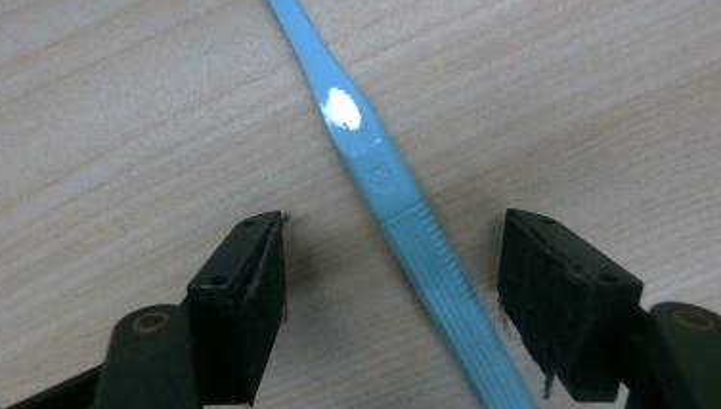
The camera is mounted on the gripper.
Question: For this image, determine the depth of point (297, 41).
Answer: 10.1 cm

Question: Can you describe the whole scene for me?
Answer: A slim light blue plastic handle lies diagonally on a pale wood-grain surface, with ridges on its lower part and a bright white patch higher up. Two black gripper fingers come in from the lower left and lower right, one on either side of it.

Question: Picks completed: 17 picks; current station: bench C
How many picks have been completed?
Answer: 17 picks

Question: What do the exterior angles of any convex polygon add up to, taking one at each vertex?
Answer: They always add up to 360 degrees.

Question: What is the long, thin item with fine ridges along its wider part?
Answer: It is a light blue plastic handle that looks like a toothbrush's.

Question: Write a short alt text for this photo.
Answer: Blue plastic handle between black gripper fingers

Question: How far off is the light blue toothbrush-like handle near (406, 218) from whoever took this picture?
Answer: 10.5 cm

